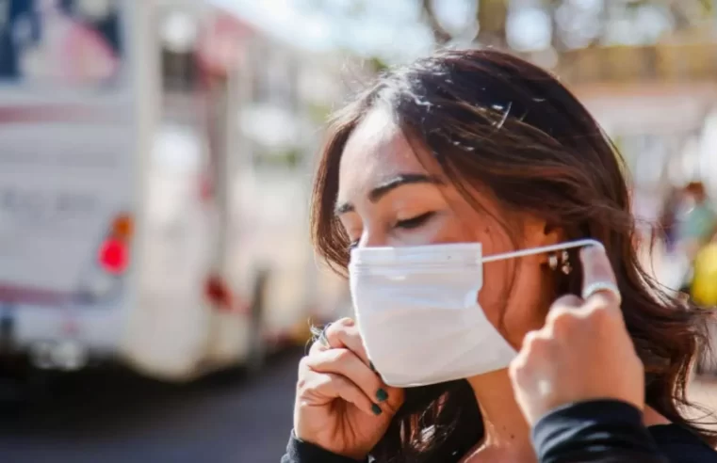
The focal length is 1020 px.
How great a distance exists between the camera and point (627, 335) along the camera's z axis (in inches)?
51.6

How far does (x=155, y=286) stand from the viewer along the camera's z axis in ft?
21.5

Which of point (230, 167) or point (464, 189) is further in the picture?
point (230, 167)

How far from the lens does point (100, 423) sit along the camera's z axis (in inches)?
281

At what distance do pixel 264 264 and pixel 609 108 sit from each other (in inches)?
371

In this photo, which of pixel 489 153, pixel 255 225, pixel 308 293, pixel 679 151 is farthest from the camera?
pixel 679 151

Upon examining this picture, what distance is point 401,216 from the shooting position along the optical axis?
1.60 m

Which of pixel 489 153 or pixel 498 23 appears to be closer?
pixel 489 153

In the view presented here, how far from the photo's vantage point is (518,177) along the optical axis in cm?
157

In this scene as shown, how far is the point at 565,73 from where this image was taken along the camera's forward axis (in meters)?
12.6

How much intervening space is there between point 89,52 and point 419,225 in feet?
17.3

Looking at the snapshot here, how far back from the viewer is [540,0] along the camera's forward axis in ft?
37.9

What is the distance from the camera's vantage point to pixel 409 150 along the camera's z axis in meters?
1.60

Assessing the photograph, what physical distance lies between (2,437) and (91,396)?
4.55 ft

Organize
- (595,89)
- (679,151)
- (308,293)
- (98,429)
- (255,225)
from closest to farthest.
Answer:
(98,429)
(255,225)
(308,293)
(595,89)
(679,151)

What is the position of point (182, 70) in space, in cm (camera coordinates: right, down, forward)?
(-121, -111, 702)

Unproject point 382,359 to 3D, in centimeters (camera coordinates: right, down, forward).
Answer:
(4, 22, 171)

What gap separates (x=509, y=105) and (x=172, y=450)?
17.2 feet

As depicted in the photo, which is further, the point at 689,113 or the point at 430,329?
the point at 689,113

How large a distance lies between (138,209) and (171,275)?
2.14 ft

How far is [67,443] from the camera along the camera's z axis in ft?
21.4

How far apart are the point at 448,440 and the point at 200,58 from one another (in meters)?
5.76

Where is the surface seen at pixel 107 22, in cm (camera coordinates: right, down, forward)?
(-157, -131, 640)
